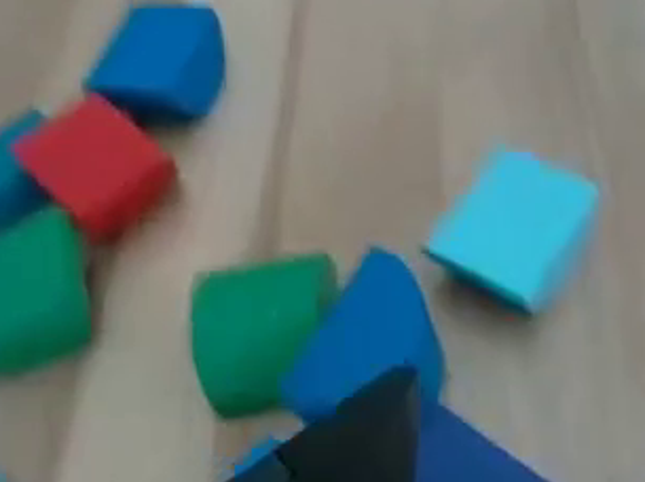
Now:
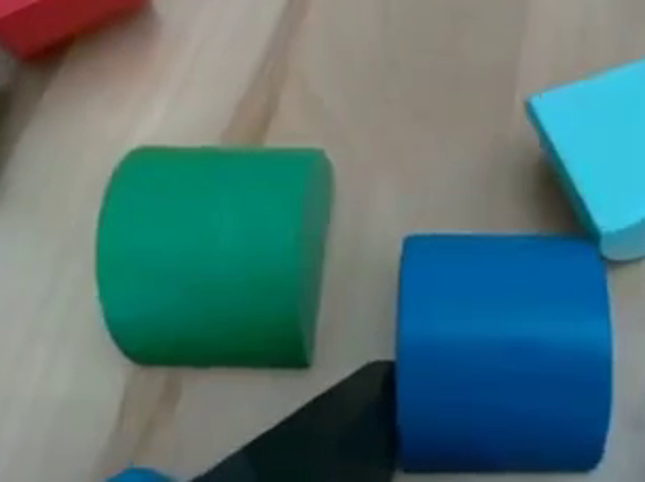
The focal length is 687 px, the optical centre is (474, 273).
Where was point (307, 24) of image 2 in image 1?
[289, 171]
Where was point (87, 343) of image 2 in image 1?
[184, 418]
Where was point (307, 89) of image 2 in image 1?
[298, 216]
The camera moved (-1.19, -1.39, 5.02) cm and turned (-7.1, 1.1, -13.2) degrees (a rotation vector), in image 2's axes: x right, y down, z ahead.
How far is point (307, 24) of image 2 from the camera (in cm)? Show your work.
Same point in image 1: (289, 171)
Lens distortion: small
Corrected for the turn = (289, 171) rotated by (7.1, -1.1, 13.2) degrees = (308, 39)
Shift in y = 39 - 24 = 15 px
Pixels from centre = 39 - 273 = -234 px
Depth = (focal length · move down - pixels from centre · move ahead) / shift = (687 · (-1.39) - (-234) · 5.02) / 15 = (-954.93 - (-1174.68)) / 15 = 219.75 / 15 = 14.7 cm
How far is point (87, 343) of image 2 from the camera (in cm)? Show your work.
Same point in image 1: (184, 418)
Lens distortion: small
Corrected for the turn = (184, 418) rotated by (7.1, -1.1, 13.2) degrees = (156, 262)
Shift in y = 262 - 343 = -81 px
Pixels from centre = 262 - 273 = -11 px
Depth = (focal length · move down - pixels from centre · move ahead) / shift = (687 · (-1.39) - (-11) · 5.02) / (-81) = (-954.93 - (-55.22)) / (-81) = -899.71 / (-81) = 11.1 cm
